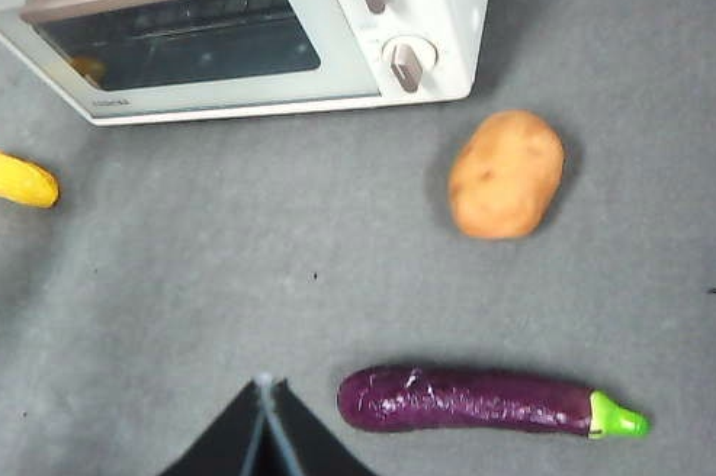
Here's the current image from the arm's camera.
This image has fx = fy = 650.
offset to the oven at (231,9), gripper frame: left: 3 centimetres, then up: 8 centimetres, then forward: 36 centimetres
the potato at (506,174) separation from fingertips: 32 centimetres
